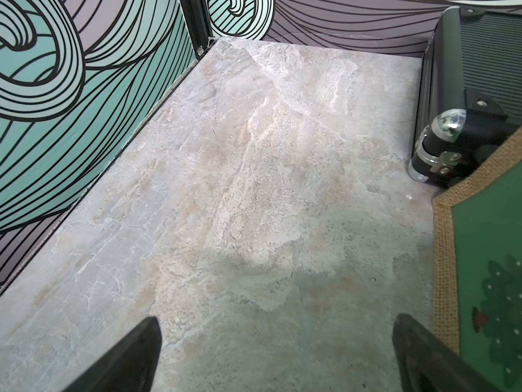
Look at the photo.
Q1. Is the black case located at column 499, row 61 right of the gripper or left of it?
A1. Confirmed: right.

Q2. Along the direction of approach, how far does the black case located at column 499, row 61 lie ahead of the tips?
A2. Looks like 16.6cm.

